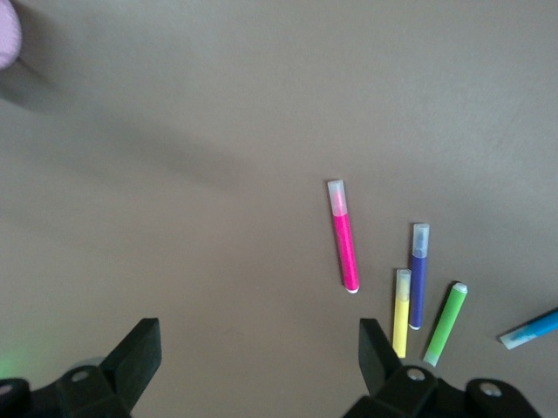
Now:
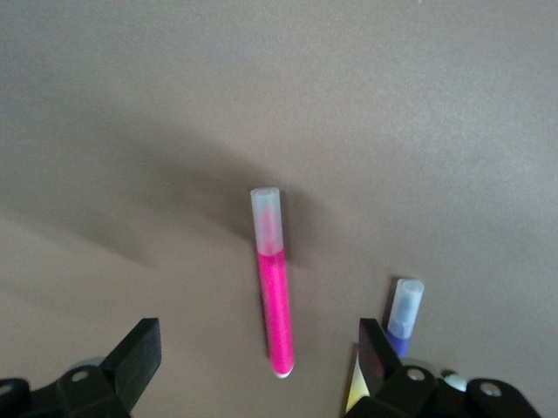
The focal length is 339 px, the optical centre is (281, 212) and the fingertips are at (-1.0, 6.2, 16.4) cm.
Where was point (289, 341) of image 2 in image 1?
[355, 268]
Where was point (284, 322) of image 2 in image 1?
[351, 256]
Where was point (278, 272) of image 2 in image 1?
[346, 225]
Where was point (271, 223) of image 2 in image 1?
[340, 199]
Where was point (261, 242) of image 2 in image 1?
[335, 209]
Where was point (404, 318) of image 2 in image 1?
[421, 245]
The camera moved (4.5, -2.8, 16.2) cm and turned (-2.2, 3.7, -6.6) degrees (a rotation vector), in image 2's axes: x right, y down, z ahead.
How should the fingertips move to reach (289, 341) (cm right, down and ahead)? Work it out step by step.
Match in image 1: (355, 268)
Lens distortion: small
Without the rotation = (355, 268) rotated by (2.2, -3.7, 6.6) degrees = (326, 261)
Shift in y = 261 − 341 = -80 px
Pixels from centre = 261 − 212 = 49 px
Depth = (focal length × move down − pixels from centre × move ahead) / shift = (339 × (-2.8) − 49 × 16.2) / (-80) = (-949.2 − 793.8) / (-80) = -1743 / (-80) = 21.8 cm
Right of the camera = (x − centre x) × depth / focal length = (289 − 281) × 21.8 / 339 = 0.5 cm
Down from the camera = (y − centre y) × depth / focal length = (341 − 212) × 21.8 / 339 = 8.3 cm
Offset = (right, down, depth) − fingertips = (0.5, 8.3, 21.8) − (-1.0, 6.2, 16.4) = (1.5, 2.1, 5.4) cm
Would closing now pinch that exact spot? no
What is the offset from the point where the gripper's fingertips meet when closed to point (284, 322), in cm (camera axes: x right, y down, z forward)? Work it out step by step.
Match in image 1: (351, 256)
Lens distortion: small
Without the rotation = (351, 256) rotated by (2.2, -3.7, 6.6) degrees = (324, 249)
Shift in y = 249 − 322 = -73 px
Pixels from centre = 249 − 212 = 37 px
Depth = (focal length × move down − pixels from centre × move ahead) / shift = (339 × (-2.8) − 37 × 16.2) / (-73) = (-949.2 − 599.4) / (-73) = -1548.6 / (-73) = 21.2 cm
Right of the camera = (x − centre x) × depth / focal length = (284 − 281) × 21.2 / 339 = 0.2 cm
Down from the camera = (y − centre y) × depth / focal length = (322 − 212) × 21.2 / 339 = 6.9 cm
Offset = (right, down, depth) − fingertips = (0.2, 6.9, 21.2) − (-1.0, 6.2, 16.4) = (1.2, 0.7, 4.8) cm
Would closing now pinch that exact spot? no
